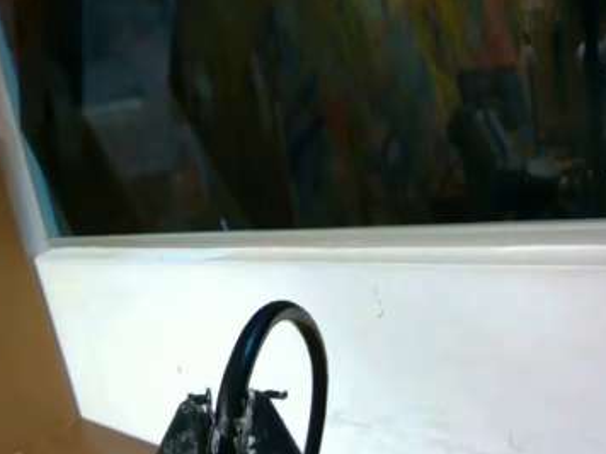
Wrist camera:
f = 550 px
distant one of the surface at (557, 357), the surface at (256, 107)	surface at (256, 107)
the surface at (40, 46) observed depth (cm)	101.1
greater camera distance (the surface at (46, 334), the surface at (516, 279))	surface at (46, 334)
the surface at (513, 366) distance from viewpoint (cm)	56.4
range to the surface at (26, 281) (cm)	98.0
